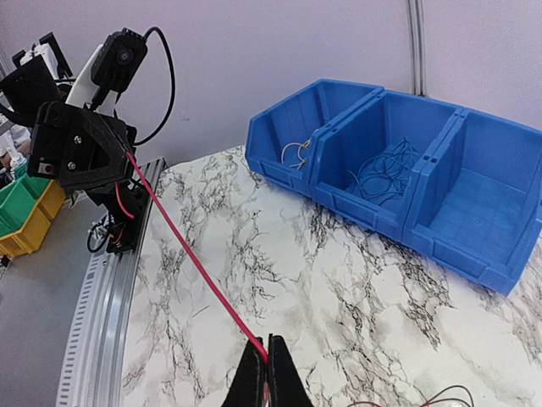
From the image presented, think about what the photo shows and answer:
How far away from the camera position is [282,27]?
1.909 ft

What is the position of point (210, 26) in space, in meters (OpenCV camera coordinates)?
(-0.118, -0.386, 0.561)

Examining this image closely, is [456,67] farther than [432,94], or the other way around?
[432,94]

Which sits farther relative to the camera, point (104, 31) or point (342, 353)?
point (104, 31)

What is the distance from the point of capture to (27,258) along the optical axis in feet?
1.906

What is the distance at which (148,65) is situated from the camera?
595 mm

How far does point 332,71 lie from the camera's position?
0.663m

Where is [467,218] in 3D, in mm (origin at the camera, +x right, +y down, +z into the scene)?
(294, 24, 352)

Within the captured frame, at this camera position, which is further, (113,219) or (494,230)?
(113,219)

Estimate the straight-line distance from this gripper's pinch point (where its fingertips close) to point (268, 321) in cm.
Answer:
25.6

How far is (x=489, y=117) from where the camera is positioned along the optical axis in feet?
1.112

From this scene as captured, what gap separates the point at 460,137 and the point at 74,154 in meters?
0.471

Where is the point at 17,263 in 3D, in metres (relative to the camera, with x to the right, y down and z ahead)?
(-0.659, 0.165, 0.576)

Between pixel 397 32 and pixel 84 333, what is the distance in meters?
0.927

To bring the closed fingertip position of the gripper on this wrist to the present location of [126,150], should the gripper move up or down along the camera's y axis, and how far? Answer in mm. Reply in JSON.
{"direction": "up", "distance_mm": 87}

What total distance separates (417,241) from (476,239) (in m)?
0.109

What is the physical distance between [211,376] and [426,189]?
324 millimetres

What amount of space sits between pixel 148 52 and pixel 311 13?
1.252ft

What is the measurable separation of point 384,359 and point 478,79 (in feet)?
1.852

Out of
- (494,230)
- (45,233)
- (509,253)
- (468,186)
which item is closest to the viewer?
(509,253)

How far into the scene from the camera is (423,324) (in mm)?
273

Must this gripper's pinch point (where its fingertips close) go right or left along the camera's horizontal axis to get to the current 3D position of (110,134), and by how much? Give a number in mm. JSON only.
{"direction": "left", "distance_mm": 114}

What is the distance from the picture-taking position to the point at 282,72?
65.1cm

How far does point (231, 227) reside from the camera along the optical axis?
47.5cm

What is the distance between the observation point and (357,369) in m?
0.261

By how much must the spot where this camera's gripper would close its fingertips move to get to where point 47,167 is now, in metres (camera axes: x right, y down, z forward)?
(-0.186, -0.081, 0.109)

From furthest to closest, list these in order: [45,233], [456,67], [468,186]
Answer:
[45,233]
[456,67]
[468,186]
